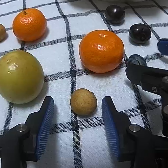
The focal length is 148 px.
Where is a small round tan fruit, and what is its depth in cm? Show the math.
Pixel: (83, 101)
Endpoints: (69, 102), (97, 102)
Apparent size = 97 − 69 = 28 px
True size ≈ 2.2 cm
Distance = focal length × true size ÷ apparent size = 148 × 2.2 ÷ 28 = 11.6 cm
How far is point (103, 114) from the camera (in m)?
0.114
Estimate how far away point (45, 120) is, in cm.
9.1
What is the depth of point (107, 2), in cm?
24.3
